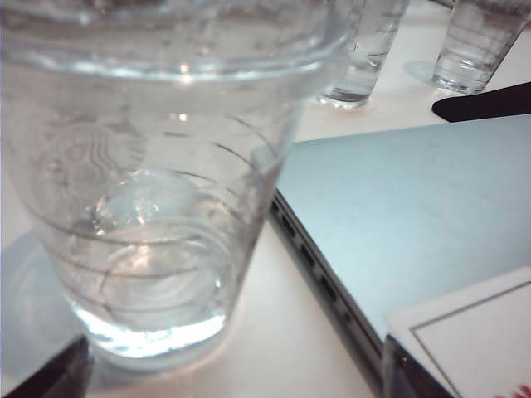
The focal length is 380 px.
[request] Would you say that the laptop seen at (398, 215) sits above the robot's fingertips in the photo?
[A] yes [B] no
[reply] [A]
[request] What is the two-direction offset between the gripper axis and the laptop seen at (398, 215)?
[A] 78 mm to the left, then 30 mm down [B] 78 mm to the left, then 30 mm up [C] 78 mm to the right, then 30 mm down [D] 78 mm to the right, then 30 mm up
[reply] [C]
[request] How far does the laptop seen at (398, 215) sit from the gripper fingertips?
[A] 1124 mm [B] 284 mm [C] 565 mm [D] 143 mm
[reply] [D]
